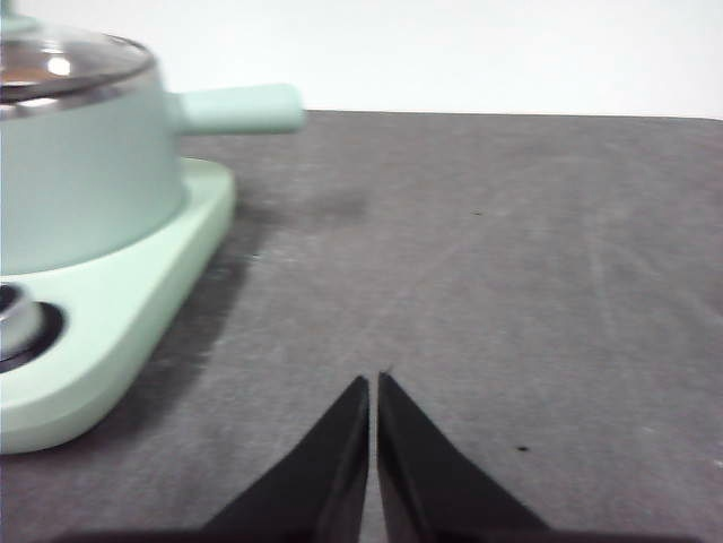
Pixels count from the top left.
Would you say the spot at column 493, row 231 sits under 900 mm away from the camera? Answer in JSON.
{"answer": true}
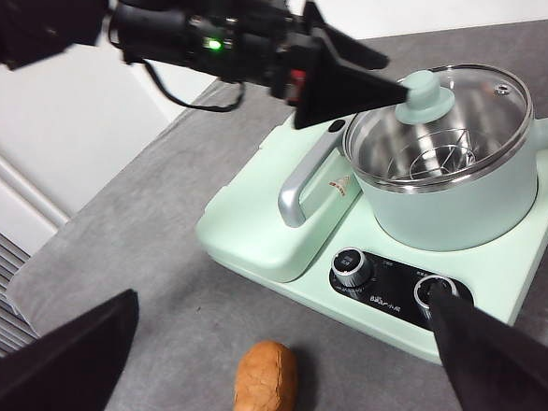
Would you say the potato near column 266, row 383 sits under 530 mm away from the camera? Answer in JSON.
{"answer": true}
